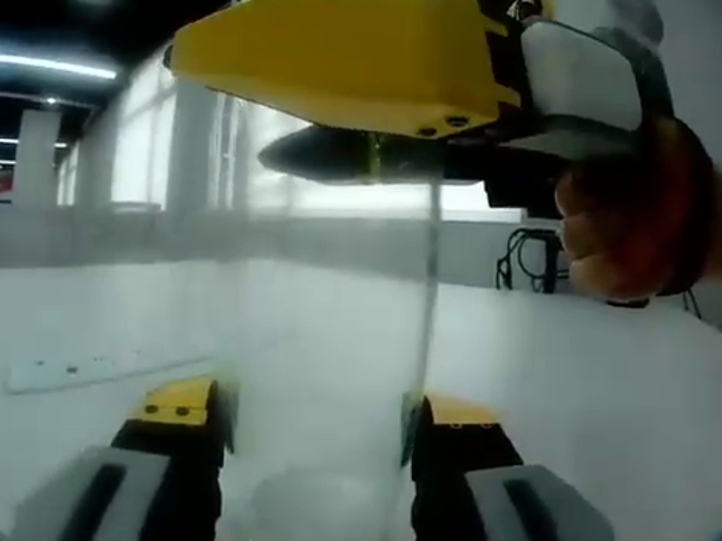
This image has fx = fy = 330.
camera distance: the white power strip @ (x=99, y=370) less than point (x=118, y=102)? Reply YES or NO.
YES.

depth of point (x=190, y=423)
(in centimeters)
7.2 cm.

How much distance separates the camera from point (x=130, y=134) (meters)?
2.590 m.

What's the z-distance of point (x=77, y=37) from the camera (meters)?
1.617 m.

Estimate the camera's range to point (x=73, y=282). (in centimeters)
41.5 cm.

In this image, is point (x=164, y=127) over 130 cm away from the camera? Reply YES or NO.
YES.

